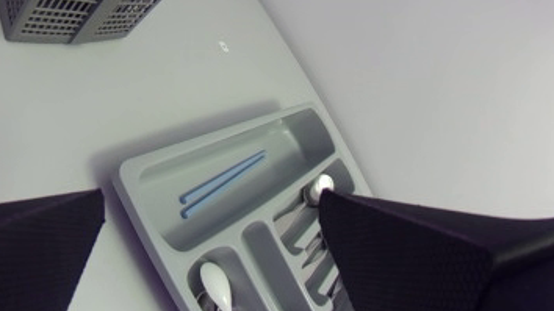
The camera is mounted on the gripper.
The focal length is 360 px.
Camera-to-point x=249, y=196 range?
Roughly 40.0 cm from the viewpoint.
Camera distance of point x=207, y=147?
Close to 32.7 cm.
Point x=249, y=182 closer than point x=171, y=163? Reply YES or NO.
NO
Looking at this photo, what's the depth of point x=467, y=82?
About 63.2 cm.
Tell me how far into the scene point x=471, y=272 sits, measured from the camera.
Close to 5.0 cm.
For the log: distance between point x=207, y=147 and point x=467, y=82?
Roughly 56.0 cm.
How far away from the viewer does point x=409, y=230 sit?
Approximately 6.7 cm.
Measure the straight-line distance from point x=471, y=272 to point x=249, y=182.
It's about 37.4 cm.
